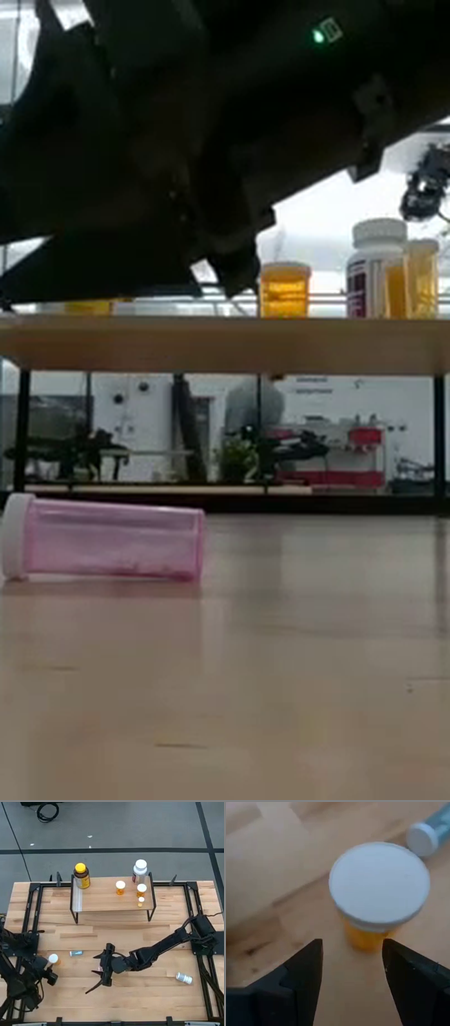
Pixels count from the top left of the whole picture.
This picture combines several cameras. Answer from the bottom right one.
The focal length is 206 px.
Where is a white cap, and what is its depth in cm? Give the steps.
Pixel: (380, 893)
Endpoints: (346, 851), (412, 917)
Size in the image = √((412 - 346)² + (917 - 851)²) = 93 px
Real size ≈ 4.6 cm
Distance from the camera = focal length × real size / size in the image = 206 × 4.6 / 93 = 10.2 cm
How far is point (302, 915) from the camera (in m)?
0.170
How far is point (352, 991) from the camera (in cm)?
14.9
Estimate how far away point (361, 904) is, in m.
0.093
